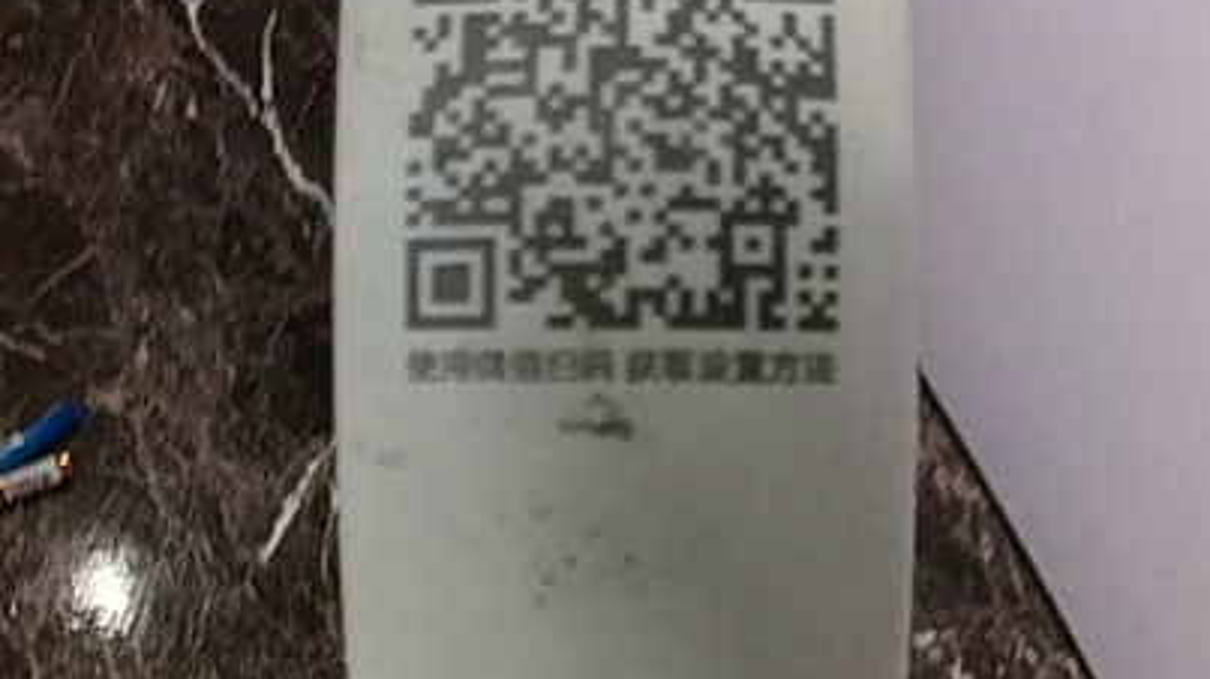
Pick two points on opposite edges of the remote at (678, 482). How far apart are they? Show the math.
Actual size ~ 3.5 cm
Edges: (340, 482), (911, 482)
Size in the image = 911 - 340 = 571 px
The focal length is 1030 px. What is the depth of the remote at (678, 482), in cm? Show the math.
Distance from the camera = focal length * actual size / size in the image = 1030 * 3.5 / 571 = 6.3 cm
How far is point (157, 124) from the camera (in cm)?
44.7
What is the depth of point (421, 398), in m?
0.062
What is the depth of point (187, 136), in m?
0.450
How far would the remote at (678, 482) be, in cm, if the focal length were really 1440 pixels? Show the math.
Distance from the camera = focal length * actual size / size in the image = 1440 * 3.5 / 571 = 8.8 cm
